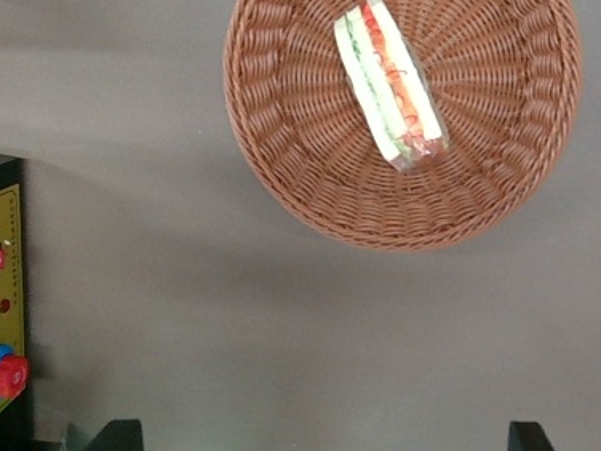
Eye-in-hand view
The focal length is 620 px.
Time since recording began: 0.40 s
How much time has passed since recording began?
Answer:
0.40 s
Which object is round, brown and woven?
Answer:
It is a wicker basket.
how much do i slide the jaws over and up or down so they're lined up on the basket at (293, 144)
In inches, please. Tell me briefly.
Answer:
Roughly 2.4 inches left and 2.5 inches up.
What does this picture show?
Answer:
A wrapped sandwich lies in a round brown wicker basket on a plain grey surface, with part of a yellow and black object with red and blue parts at the left edge.
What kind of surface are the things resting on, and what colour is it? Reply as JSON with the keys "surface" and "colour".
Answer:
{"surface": "plain, smooth surface", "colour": "grey"}
